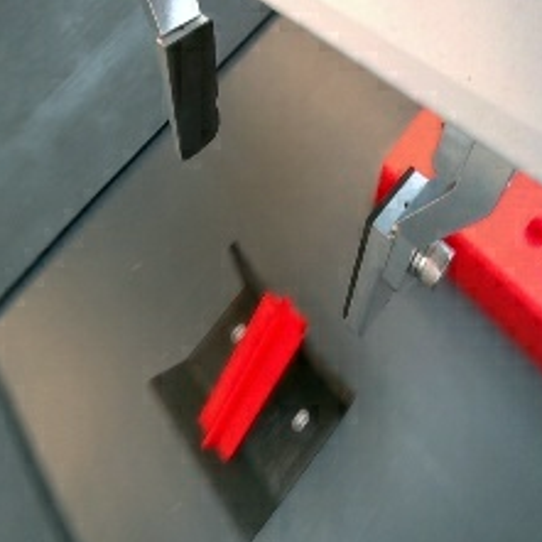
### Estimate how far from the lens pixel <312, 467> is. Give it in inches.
Around 12 inches.

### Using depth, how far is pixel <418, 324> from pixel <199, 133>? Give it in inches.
Best guess: 9 inches.

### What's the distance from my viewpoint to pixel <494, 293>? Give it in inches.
Close to 12 inches.

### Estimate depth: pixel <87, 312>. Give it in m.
Estimated at 0.36 meters.

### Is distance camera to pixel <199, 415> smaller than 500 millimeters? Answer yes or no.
Yes.

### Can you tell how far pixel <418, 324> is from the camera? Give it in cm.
33 centimeters from the camera.

